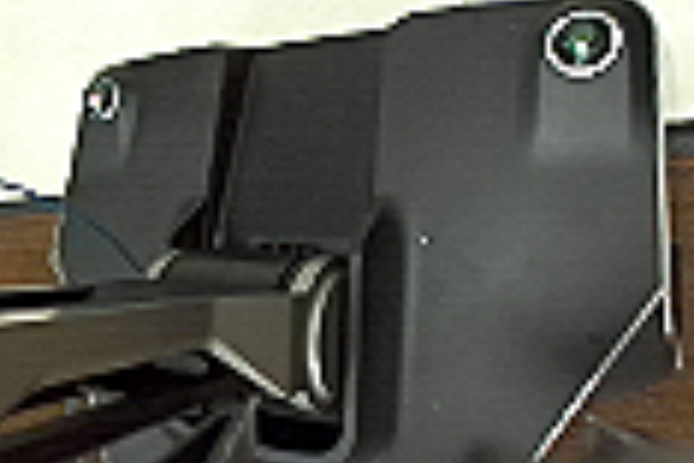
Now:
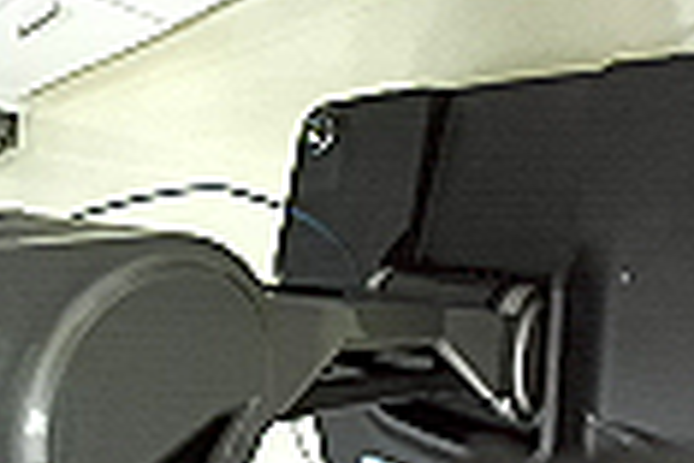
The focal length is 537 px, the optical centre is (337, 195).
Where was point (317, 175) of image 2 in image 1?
[100, 150]
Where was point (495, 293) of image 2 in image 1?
[287, 270]
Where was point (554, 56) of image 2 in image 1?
[364, 20]
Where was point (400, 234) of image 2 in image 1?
[193, 210]
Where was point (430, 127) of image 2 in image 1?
[227, 89]
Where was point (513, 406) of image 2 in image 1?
[311, 400]
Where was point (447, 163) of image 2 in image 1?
[248, 130]
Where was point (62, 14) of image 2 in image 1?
out of view
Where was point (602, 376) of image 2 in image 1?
[403, 350]
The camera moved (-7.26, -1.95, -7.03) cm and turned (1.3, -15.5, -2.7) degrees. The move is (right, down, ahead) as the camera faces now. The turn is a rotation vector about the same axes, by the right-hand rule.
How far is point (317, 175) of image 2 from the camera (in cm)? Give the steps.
Same point in image 1: (100, 150)
Lens distortion: small
Without the rotation = (100, 150) rotated by (-1.3, 15.5, 2.7) degrees = (261, 158)
Shift in x = 261 - 317 = -56 px
Pixels from centre = 261 - 337 = -76 px
Depth = (focal length * move right - pixels from centre * move ahead) / shift = (537 * (-7.26) - (-76) * (-7.03)) / (-56) = (-3898.62 - 534.28) / (-56) = -4432.9 / (-56) = 79.2 cm
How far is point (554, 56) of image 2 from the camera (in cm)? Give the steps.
Same point in image 1: (364, 20)
Lens distortion: small
Without the rotation = (364, 20) rotated by (-1.3, 15.5, 2.7) degrees = (523, 29)
Shift in x = 523 - 554 = -31 px
Pixels from centre = 523 - 337 = 186 px
Depth = (focal length * move right - pixels from centre * move ahead) / shift = (537 * (-7.26) - 186 * (-7.03)) / (-31) = (-3898.62 - (-1307.58)) / (-31) = -2591.04 / (-31) = 83.6 cm
